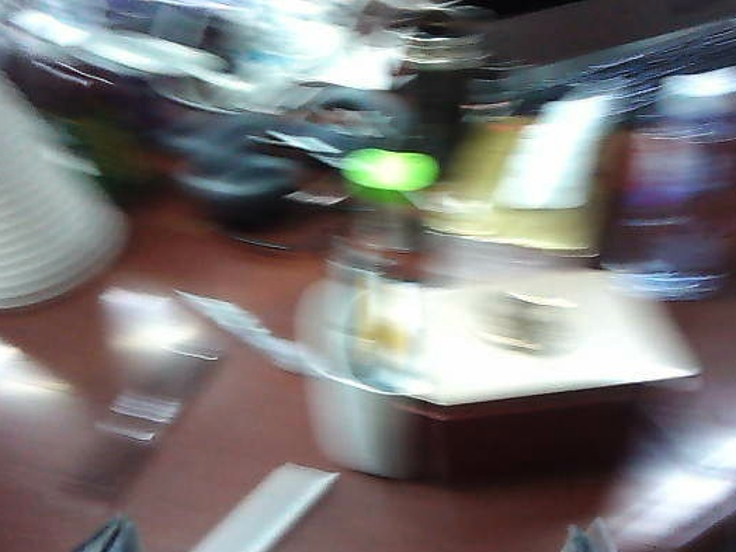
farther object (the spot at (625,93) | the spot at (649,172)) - the spot at (625,93)
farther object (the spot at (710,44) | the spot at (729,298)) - the spot at (710,44)
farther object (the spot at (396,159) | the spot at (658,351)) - the spot at (396,159)
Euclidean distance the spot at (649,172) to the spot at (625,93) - 13.2 in
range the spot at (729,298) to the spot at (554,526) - 10.3 in
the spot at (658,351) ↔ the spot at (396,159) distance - 11.2 in
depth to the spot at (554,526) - 15.4 in
